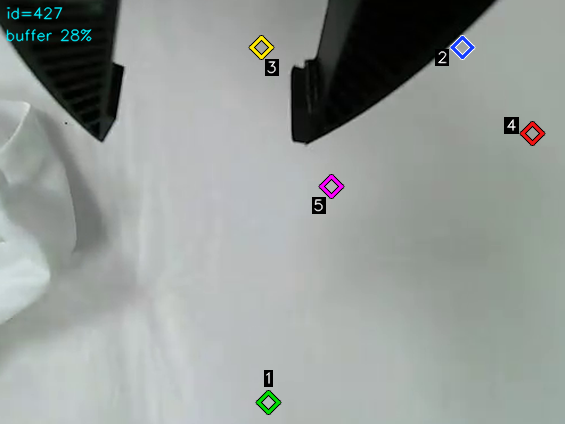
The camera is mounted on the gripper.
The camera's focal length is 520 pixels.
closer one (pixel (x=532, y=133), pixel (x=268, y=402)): Pixel (x=268, y=402)
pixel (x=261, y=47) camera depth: 27.2cm
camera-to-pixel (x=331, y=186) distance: 27.3cm
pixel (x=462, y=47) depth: 30.2cm
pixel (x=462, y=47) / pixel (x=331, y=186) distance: 11.8cm
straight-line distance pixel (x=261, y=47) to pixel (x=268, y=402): 17.9cm
